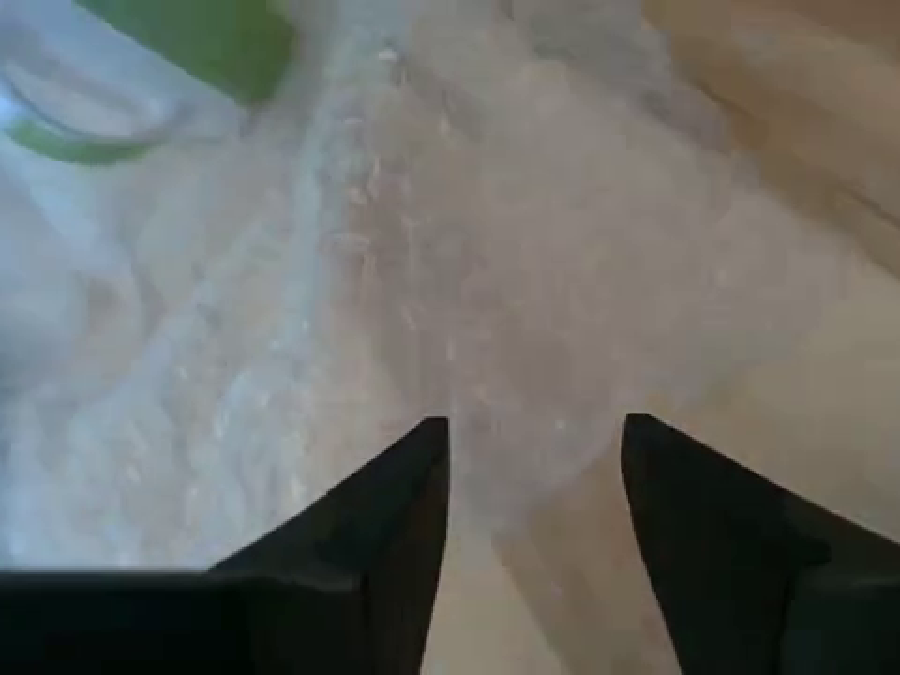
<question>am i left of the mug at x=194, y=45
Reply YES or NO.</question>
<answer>NO.</answer>
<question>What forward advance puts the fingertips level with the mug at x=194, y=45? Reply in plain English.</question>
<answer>Counting only the direction the gripper points, the mug at x=194, y=45 is ahead of the jaw tips by 14.6 centimetres.</answer>
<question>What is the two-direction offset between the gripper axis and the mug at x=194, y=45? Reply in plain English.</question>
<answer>The in-plane displacement from the gripper axis to the mug at x=194, y=45 amounts to 11.8 centimetres left and 7.8 centimetres up.</answer>
